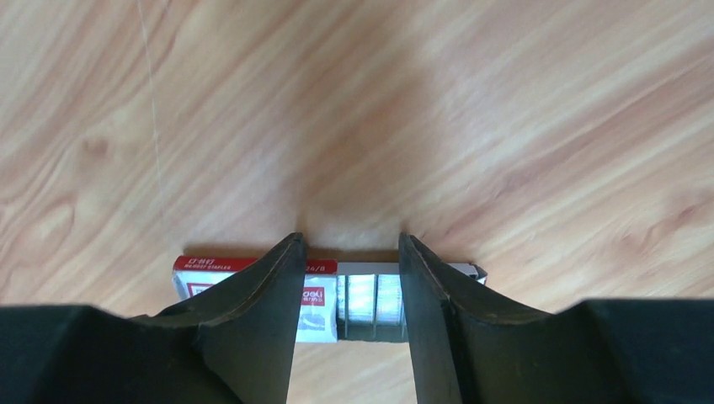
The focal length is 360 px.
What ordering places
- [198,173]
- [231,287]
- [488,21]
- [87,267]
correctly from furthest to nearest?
[87,267]
[198,173]
[488,21]
[231,287]

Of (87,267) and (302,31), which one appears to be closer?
(302,31)

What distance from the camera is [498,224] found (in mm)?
146

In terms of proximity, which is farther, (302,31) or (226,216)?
(226,216)

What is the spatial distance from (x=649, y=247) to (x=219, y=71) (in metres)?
0.183

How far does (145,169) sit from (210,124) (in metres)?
0.034

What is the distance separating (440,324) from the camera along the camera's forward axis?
8.0 centimetres

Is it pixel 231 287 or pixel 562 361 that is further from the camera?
pixel 231 287

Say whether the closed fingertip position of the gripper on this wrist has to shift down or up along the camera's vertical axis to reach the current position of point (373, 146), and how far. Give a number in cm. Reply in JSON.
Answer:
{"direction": "up", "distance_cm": 3.8}

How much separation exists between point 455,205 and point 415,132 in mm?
35

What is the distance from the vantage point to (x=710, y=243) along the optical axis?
147mm

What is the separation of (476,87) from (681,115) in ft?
0.242

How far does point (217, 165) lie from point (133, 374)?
4.13 inches

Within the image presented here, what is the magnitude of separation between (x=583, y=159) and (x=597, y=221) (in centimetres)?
2.9

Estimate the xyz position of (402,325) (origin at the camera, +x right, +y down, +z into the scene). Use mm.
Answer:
(22, 56, 160)

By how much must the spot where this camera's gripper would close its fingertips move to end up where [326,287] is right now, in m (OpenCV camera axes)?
(-0.005, 0.018, 0.001)

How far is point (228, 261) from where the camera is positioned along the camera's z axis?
0.154 metres

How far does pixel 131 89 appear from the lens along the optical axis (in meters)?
0.126

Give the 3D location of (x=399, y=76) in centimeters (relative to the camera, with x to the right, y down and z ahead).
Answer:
(1.6, -4.2, 12.2)

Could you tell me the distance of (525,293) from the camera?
0.161 meters

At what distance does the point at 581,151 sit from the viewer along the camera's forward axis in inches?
5.19

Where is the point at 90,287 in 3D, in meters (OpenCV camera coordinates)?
(-0.122, 0.041, 0.166)

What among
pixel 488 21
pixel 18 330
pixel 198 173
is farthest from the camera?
pixel 198 173

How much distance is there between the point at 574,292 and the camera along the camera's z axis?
16.0 centimetres

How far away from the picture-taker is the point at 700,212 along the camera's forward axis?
0.141m

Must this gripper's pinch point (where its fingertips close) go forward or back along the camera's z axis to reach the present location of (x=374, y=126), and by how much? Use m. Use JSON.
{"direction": "back", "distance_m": 0.020}

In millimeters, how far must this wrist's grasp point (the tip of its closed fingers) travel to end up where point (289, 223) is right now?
22
